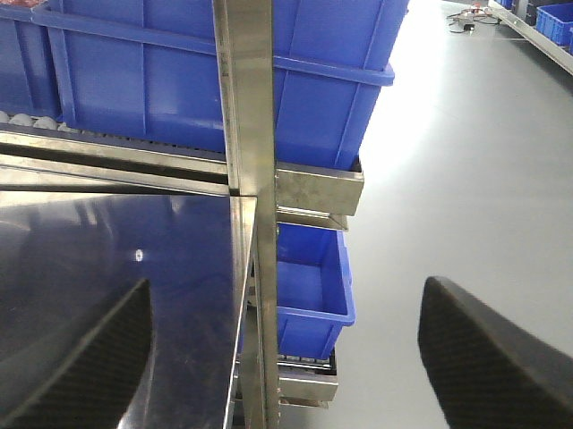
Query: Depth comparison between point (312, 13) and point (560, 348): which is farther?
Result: point (560, 348)
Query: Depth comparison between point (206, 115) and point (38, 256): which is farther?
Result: point (206, 115)
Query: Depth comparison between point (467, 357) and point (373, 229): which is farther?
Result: point (373, 229)
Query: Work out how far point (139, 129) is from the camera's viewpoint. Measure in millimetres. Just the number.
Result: 662
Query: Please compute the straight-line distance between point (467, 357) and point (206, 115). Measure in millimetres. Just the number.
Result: 592
